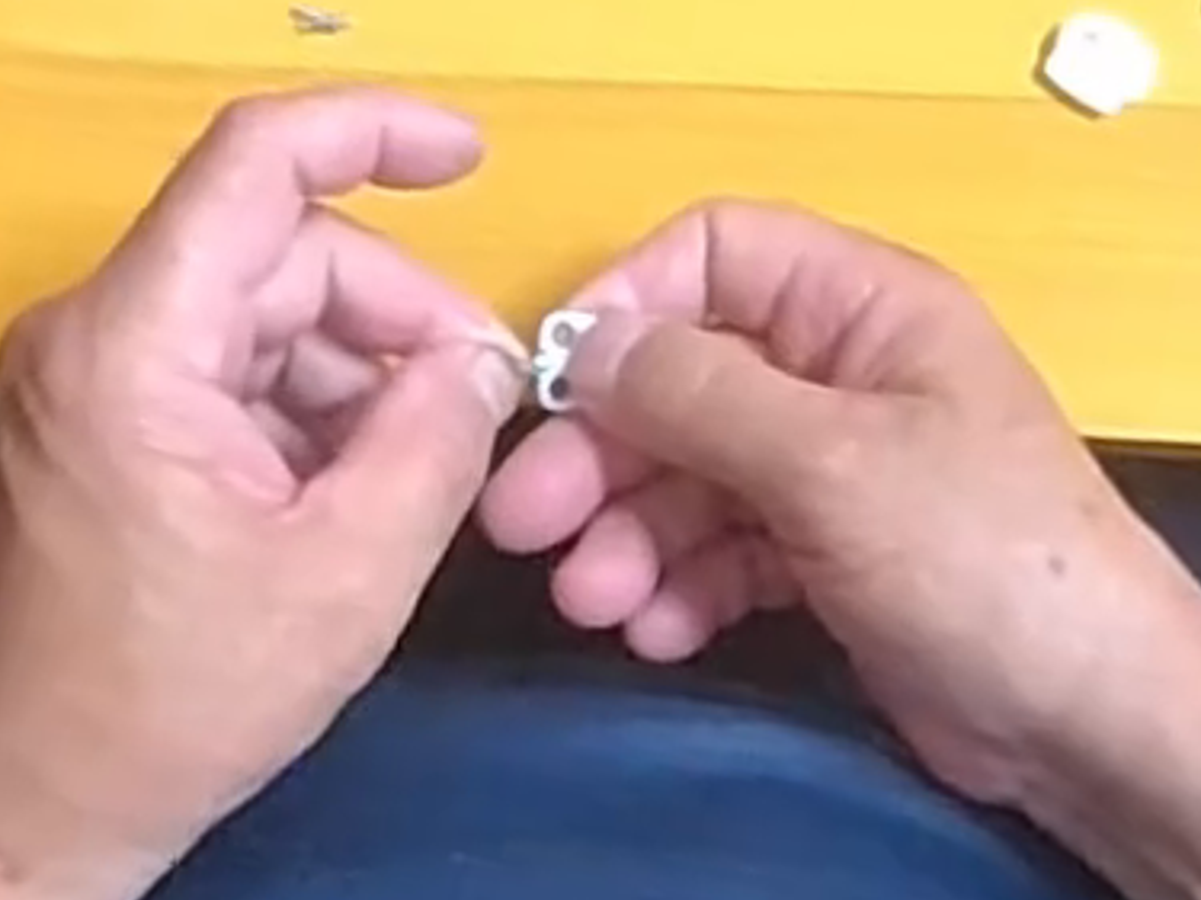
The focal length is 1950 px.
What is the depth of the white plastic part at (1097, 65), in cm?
42.8
